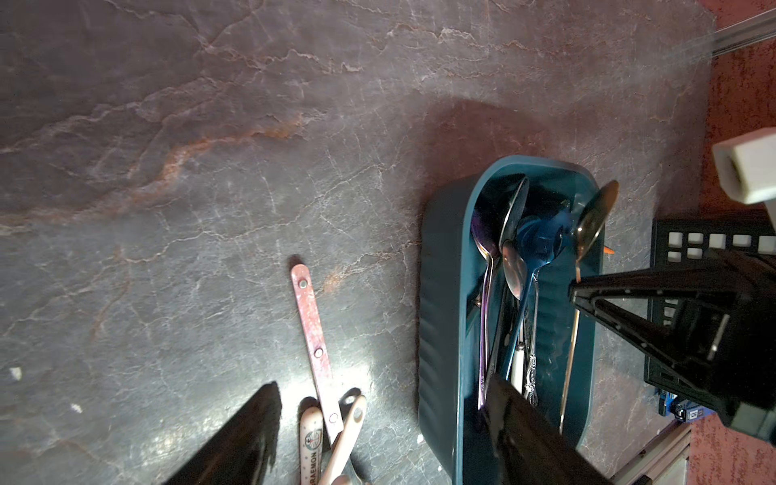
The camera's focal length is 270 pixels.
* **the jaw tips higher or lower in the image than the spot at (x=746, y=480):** higher
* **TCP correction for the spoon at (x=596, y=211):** 0.159 m right, then 0.014 m up
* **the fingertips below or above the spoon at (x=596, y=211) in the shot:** below
